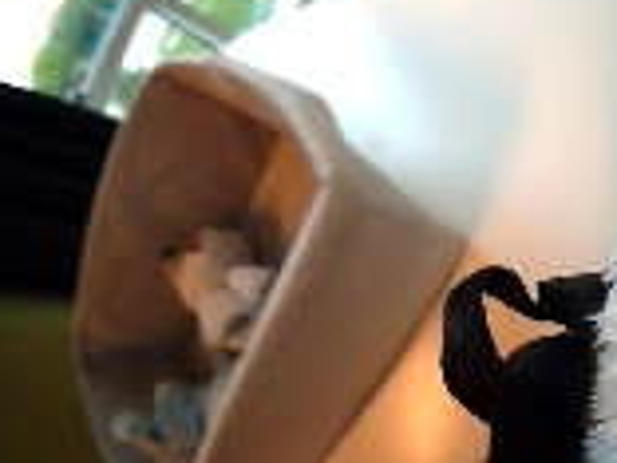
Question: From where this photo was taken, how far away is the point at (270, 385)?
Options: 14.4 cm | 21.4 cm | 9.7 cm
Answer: 14.4 cm

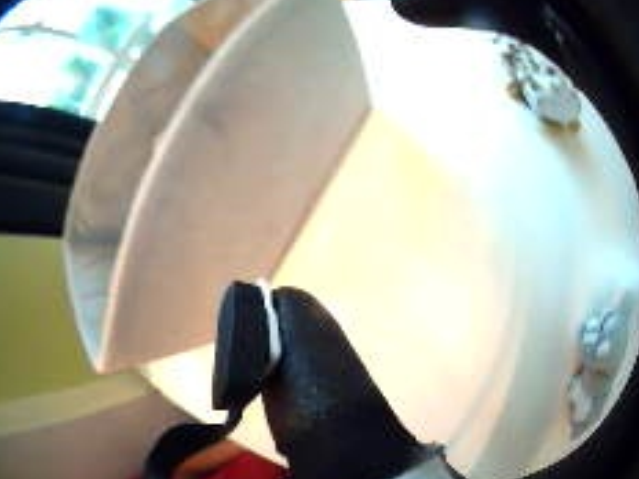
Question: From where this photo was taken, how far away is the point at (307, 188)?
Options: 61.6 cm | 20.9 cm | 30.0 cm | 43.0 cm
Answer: 20.9 cm

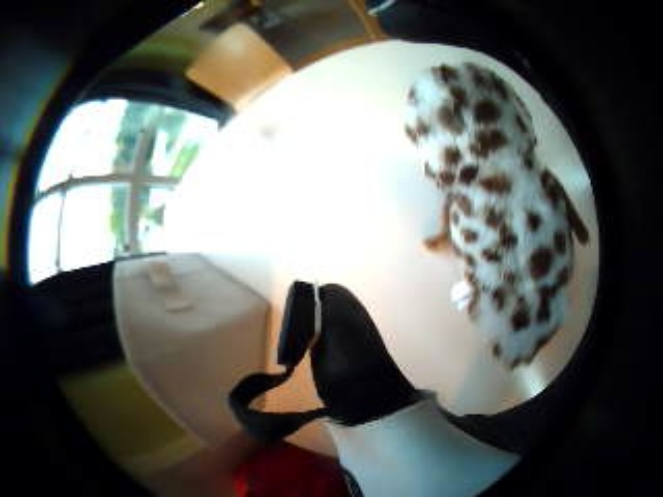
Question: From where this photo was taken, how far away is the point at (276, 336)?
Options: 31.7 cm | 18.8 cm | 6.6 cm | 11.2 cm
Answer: 18.8 cm

